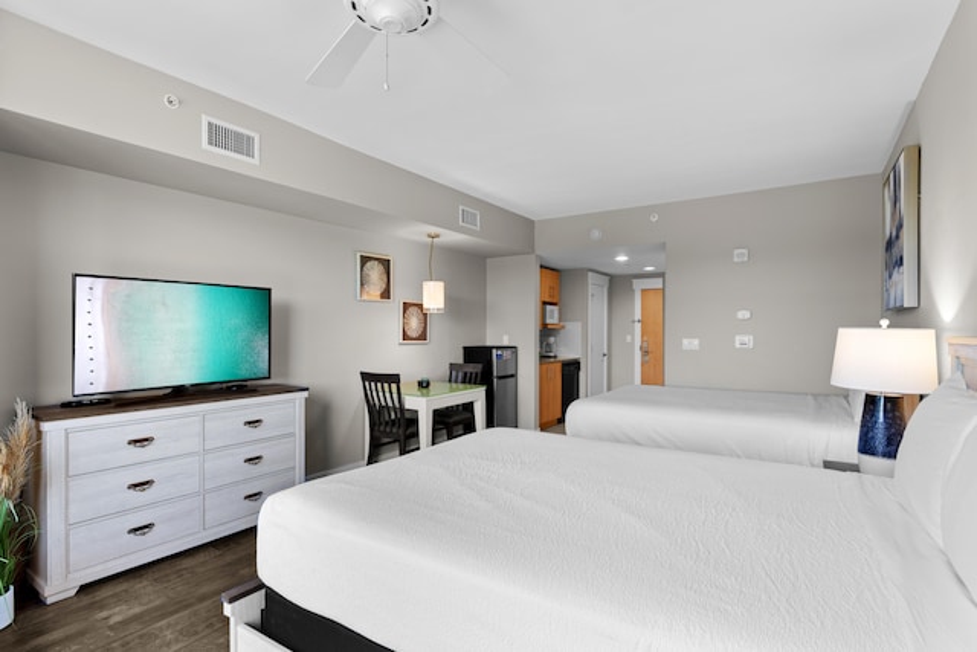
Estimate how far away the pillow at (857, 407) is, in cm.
270.5
